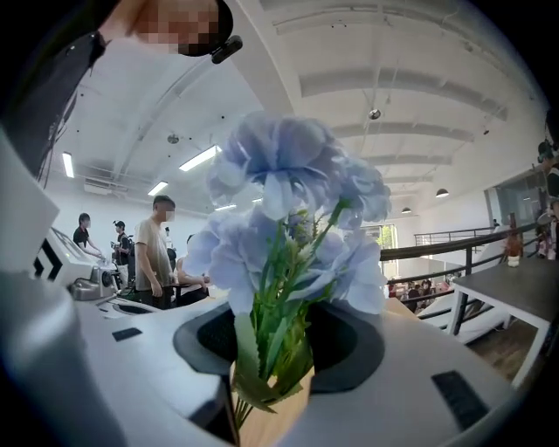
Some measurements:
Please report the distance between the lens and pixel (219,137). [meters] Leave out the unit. 2.71
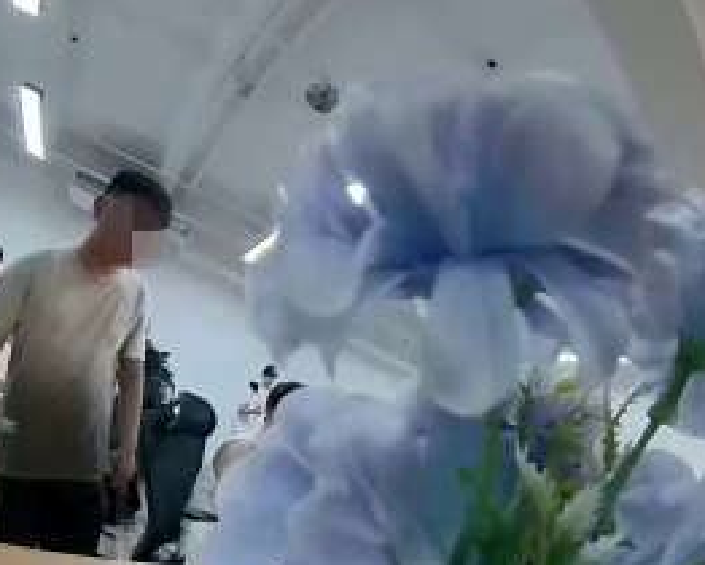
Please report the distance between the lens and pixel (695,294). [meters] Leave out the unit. 0.06
